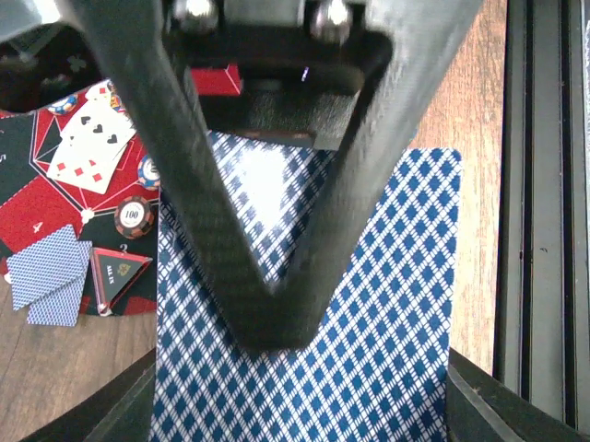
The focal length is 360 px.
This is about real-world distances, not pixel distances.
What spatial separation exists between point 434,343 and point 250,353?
0.120ft

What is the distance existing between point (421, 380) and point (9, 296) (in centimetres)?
45.3

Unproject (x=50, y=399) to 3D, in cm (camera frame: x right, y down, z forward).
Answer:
(-23.6, 16.7, 33.9)

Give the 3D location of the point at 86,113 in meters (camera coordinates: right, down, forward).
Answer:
(-0.247, -0.128, 0.415)

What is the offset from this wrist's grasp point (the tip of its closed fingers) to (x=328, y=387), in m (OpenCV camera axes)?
(0.005, -0.005, -0.030)

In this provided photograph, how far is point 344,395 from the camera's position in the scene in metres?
0.062

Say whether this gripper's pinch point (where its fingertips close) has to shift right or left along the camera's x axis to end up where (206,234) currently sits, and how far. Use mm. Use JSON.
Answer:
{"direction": "left", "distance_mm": 18}

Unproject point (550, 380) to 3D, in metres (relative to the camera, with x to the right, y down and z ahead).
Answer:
(0.188, 0.117, 0.267)

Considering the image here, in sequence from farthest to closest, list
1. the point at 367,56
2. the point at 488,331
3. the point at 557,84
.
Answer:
the point at 557,84 > the point at 488,331 > the point at 367,56

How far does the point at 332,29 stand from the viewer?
2.36 inches

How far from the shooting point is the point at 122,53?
56 millimetres

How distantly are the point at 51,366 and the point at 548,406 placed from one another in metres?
0.433

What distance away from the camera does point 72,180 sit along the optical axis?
0.395 meters

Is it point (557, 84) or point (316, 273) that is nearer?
point (316, 273)

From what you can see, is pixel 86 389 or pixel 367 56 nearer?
pixel 367 56

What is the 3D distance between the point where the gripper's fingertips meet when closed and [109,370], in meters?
0.316

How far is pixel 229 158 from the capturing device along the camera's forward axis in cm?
7.5

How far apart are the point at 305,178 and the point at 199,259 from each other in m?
0.027

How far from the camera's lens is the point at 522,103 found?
326 millimetres

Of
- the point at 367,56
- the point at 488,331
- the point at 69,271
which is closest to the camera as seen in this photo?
the point at 367,56

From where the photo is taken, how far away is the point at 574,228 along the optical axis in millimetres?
289

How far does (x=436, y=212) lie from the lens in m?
0.074

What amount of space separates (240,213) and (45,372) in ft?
1.276

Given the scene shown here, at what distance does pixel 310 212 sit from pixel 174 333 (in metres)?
0.036

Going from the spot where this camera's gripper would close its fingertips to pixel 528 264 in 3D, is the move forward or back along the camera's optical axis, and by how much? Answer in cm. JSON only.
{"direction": "forward", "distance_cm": 19.6}

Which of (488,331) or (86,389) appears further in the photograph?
(86,389)

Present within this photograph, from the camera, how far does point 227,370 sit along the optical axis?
0.069m
